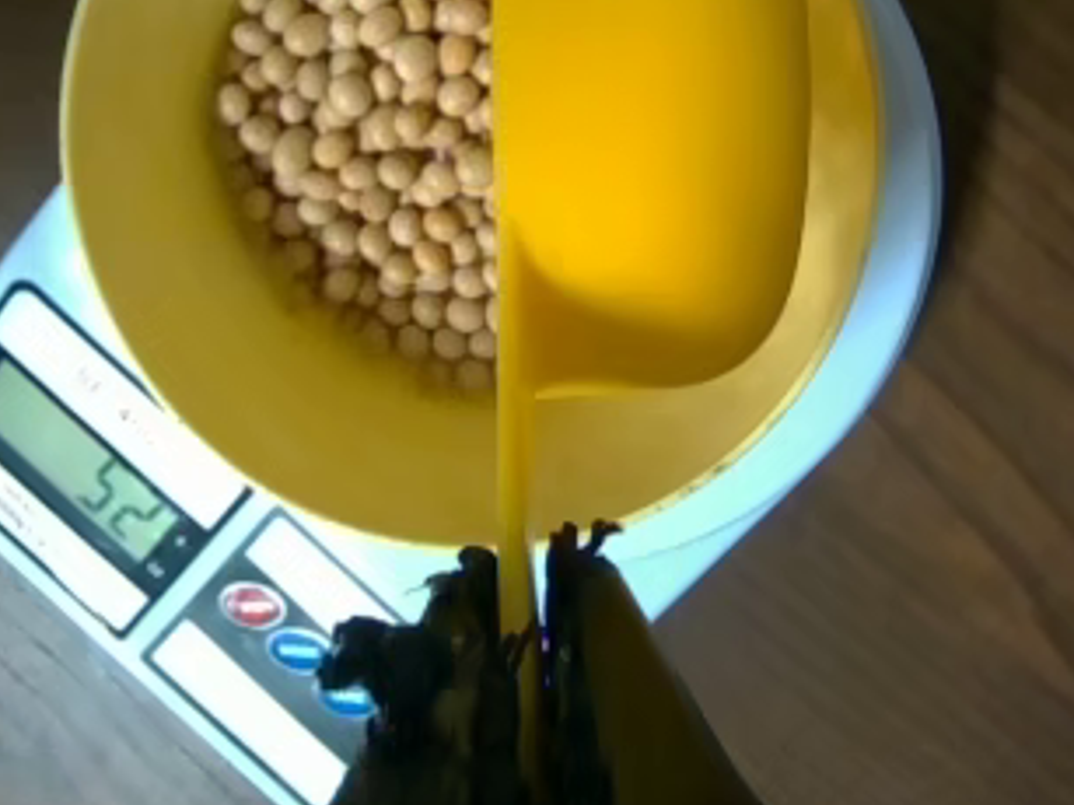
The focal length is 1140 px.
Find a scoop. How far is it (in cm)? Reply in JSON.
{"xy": [652, 33], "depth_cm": 10.0}
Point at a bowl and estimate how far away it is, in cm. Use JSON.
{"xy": [362, 446], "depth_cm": 18.9}
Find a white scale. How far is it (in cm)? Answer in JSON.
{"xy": [208, 582], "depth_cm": 25.0}
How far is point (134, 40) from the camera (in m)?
0.174
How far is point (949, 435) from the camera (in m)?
0.239
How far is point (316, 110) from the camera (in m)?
0.194
